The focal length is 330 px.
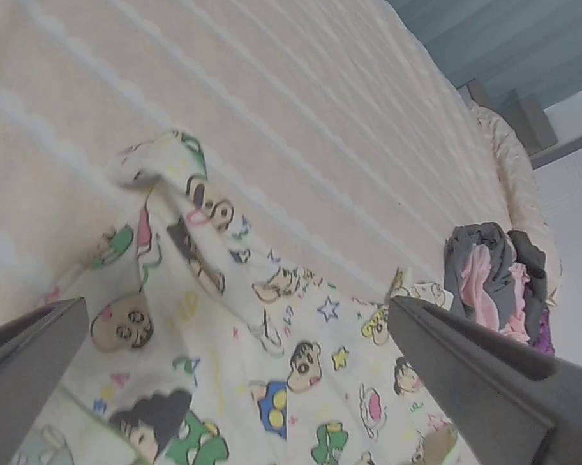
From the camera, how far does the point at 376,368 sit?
0.365m

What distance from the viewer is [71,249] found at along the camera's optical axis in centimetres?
18.1

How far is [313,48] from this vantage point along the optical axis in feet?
1.473

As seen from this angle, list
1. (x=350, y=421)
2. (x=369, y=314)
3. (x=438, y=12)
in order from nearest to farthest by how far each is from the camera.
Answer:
(x=350, y=421) < (x=369, y=314) < (x=438, y=12)

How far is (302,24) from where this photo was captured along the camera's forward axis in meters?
0.451

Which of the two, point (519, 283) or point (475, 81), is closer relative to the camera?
point (519, 283)

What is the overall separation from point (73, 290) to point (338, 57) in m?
0.506

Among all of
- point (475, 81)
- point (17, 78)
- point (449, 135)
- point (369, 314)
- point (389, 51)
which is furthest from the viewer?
point (475, 81)

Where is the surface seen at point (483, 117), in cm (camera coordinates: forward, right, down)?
(118.5, 77.7, -40.7)

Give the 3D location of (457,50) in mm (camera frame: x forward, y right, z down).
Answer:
(1249, 768, -746)

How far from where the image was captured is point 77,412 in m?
0.165

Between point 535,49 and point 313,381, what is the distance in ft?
5.677

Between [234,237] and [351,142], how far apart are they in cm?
25.4

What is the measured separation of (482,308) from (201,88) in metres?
0.543

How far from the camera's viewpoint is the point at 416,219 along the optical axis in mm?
523

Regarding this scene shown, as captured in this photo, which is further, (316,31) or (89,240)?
(316,31)

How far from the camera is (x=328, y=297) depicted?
33.8 cm

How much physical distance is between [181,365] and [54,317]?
0.156 meters

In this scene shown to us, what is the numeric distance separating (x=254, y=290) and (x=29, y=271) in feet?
0.536

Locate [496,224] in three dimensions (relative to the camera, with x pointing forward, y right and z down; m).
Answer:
(0.651, 0.425, 0.003)

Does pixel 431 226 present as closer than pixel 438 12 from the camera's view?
Yes

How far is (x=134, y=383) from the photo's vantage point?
0.191 metres

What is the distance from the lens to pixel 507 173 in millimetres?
1042
